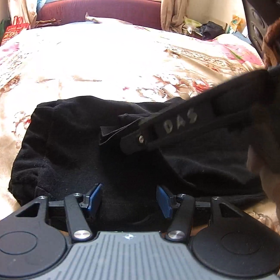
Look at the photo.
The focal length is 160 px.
Looking through the camera, the bed near (106, 54) is about four hundred eighty-two millimetres away.
distance from the bed near (106, 54) to the surface at (25, 121) is roughly three hundred sixty-seven millimetres
The black pants near (76, 151) lie at roughly two hundred ten millimetres from the camera.
The camera's distance to the surface at (33, 220) comes out to fifty-eight millimetres.
Judging by eye, the surface at (70, 112) is two hundred twenty-two millimetres from the camera.
Judging by eye, the surface at (105, 212) is one hundred fifty-two millimetres from the camera.
